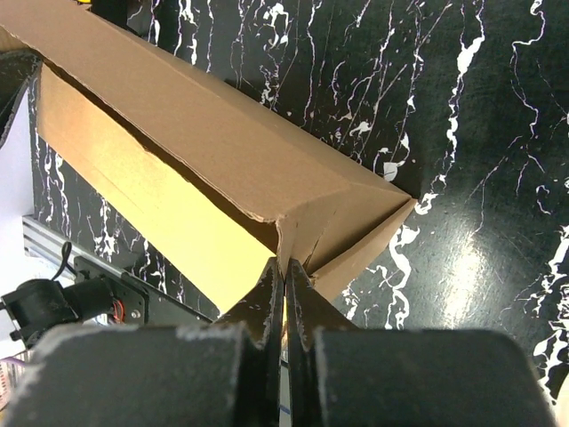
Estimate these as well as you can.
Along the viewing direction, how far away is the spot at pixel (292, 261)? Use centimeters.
~13.3 cm.
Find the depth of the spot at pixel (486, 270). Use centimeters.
~29.5 cm.
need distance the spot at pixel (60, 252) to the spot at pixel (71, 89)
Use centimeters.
~54.9 cm.
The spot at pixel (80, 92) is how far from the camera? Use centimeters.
~23.3 cm.
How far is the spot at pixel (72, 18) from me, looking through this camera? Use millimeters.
~232 mm.
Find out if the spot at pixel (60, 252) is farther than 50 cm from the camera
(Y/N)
Y.
